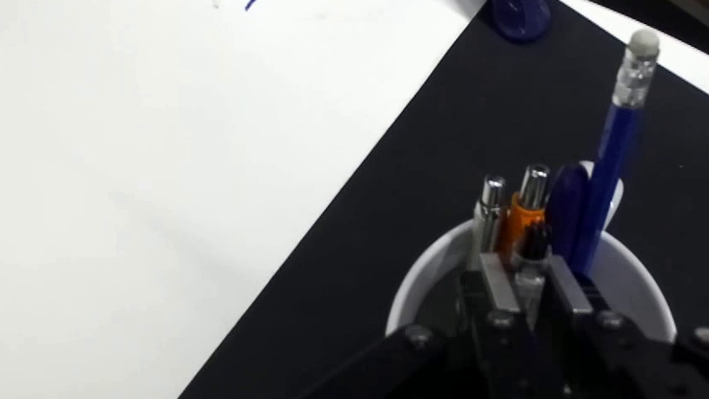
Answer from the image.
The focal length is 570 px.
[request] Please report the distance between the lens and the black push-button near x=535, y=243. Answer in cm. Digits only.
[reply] 15.3
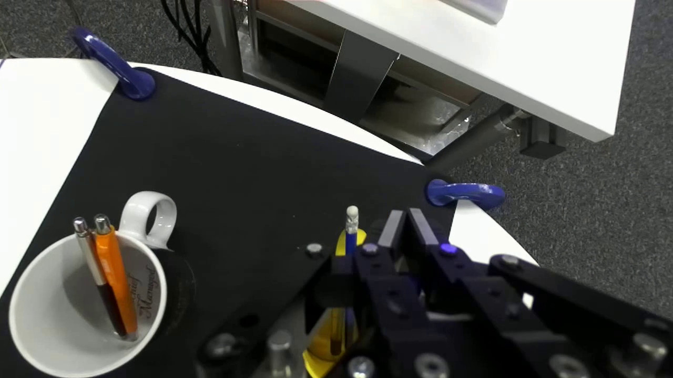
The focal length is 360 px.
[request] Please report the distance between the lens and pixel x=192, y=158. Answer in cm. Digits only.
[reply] 35.5
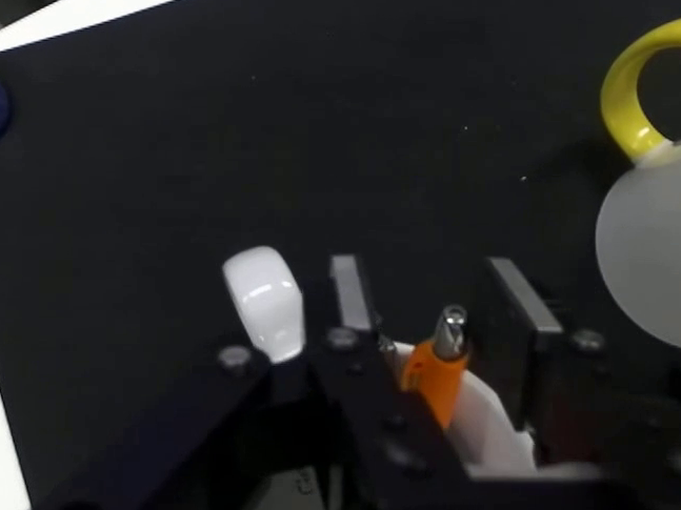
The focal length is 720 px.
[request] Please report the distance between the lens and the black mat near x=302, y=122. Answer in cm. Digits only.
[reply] 29.8
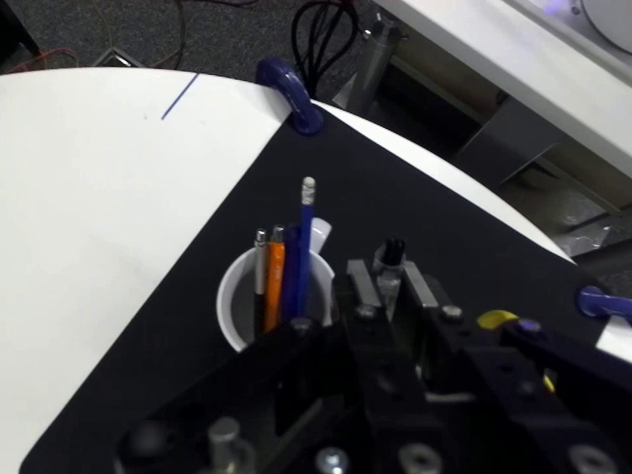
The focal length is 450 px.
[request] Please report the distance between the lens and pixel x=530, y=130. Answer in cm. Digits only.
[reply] 59.1
